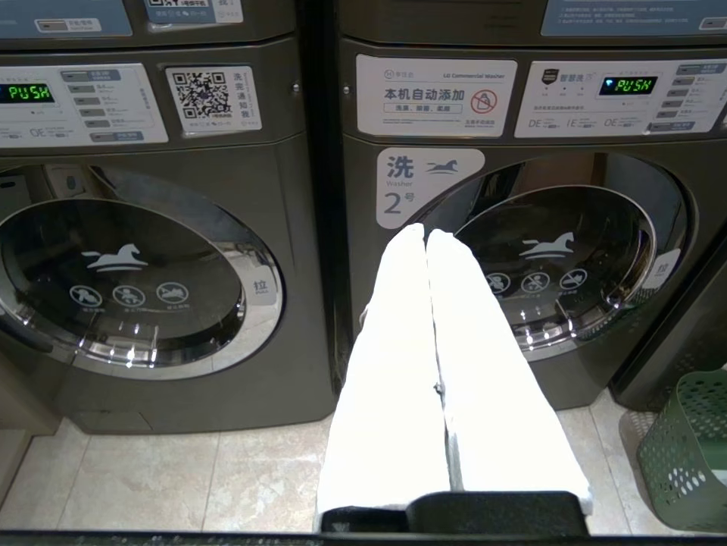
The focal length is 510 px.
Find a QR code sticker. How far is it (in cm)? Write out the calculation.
Position in the image: (202, 86)
Endpoints: (177, 96), (228, 92)
Size in the image = sqrt((228 - 177)**2 + (96 - 92)**2) = 51 px
Physical size ~ 6.1 cm
Distance from the camera = focal length * physical size / size in the image = 510 * 6.1 / 51 = 61.0 cm
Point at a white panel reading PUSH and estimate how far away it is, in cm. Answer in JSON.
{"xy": [78, 105], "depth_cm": 59.5}
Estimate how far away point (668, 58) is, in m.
0.597
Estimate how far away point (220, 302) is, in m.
0.929
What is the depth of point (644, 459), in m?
1.211
